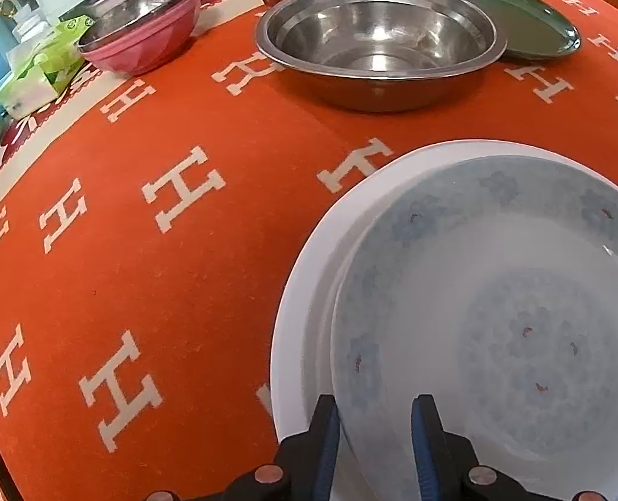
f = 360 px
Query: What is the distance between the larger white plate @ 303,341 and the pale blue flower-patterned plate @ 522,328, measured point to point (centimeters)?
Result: 9 centimetres
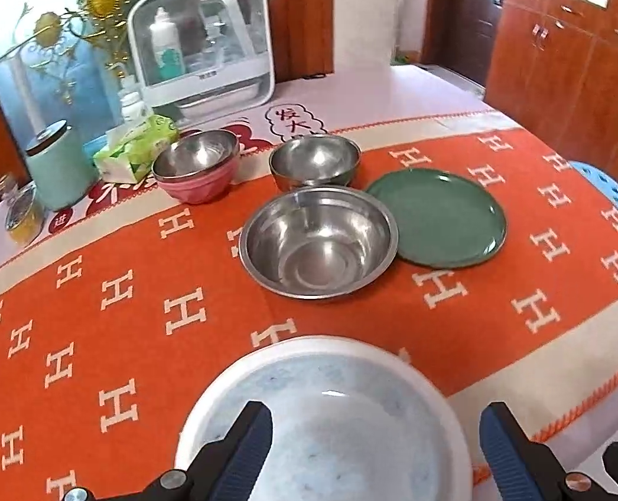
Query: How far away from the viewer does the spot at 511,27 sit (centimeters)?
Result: 163 centimetres
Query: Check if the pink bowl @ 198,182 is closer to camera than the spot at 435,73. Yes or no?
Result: yes
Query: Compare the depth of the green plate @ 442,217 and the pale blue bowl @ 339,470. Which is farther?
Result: the green plate
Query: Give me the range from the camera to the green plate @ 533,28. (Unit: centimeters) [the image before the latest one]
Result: 25 centimetres
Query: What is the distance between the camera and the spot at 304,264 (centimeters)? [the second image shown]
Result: 39 centimetres
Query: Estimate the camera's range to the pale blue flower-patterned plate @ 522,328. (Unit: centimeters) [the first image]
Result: 13 centimetres
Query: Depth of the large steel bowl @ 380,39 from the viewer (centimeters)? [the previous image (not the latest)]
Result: 25 centimetres
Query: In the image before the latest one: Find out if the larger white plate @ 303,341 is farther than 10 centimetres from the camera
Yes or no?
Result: yes
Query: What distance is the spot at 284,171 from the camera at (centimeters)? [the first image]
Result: 20 centimetres
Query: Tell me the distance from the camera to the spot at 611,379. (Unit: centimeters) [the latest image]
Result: 25 centimetres
